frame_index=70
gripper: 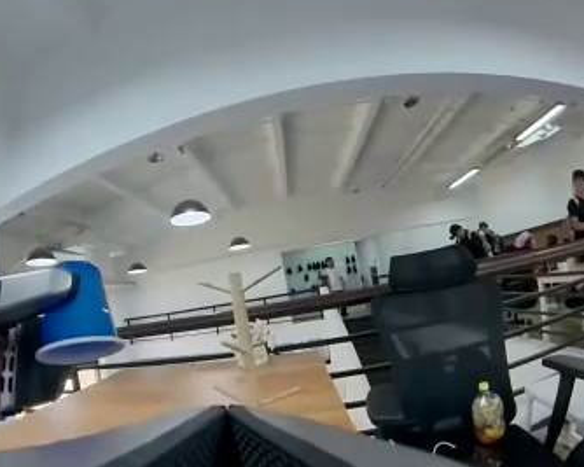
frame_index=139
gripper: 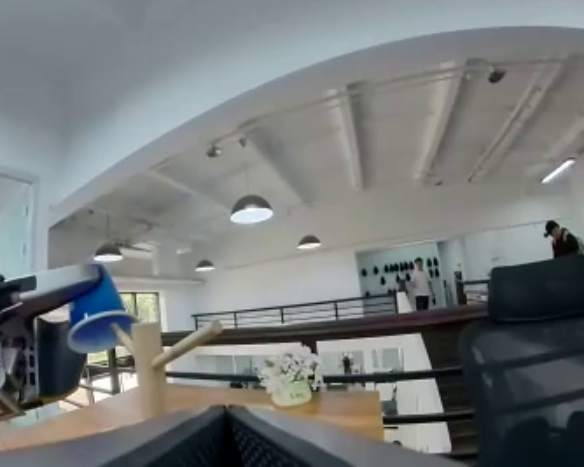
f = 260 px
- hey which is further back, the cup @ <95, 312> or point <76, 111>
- point <76, 111>
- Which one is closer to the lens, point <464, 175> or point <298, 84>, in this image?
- point <298, 84>
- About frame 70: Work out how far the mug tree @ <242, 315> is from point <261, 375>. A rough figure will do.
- around 60 cm
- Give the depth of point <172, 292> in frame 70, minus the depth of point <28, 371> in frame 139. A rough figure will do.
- 676 cm
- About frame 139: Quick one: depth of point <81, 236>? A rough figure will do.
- around 456 cm
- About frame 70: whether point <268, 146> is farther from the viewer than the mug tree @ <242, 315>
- yes
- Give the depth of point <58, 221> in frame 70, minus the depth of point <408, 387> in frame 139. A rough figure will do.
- 64 cm
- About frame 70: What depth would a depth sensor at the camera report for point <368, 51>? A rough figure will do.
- around 161 cm
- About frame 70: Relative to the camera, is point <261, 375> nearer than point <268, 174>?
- yes
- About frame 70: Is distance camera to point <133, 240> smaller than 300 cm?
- no
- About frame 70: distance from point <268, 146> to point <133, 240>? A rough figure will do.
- around 464 cm
